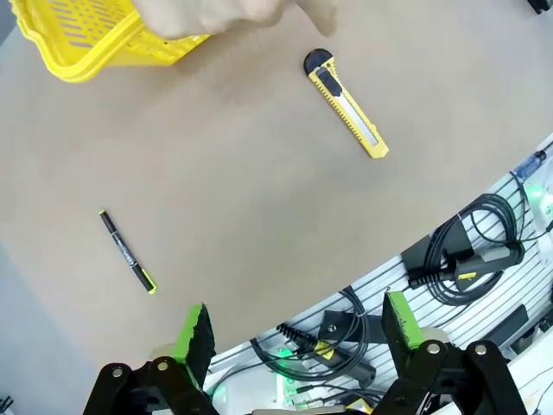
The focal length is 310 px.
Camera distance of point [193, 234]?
38.8 cm
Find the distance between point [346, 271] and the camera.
39.4 cm
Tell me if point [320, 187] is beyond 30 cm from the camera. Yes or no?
Yes
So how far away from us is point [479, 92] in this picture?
32.9 cm
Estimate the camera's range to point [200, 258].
39.6 cm
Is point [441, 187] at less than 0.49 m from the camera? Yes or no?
Yes
